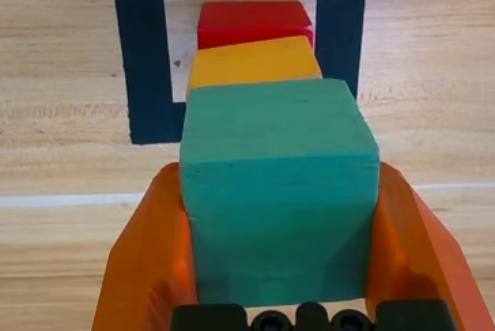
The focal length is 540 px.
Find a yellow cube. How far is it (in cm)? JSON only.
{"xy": [275, 60], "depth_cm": 15.9}
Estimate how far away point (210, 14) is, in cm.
20.1
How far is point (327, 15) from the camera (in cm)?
22.1
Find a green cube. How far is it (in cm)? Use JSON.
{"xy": [278, 155], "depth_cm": 10.7}
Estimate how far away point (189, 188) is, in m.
0.11
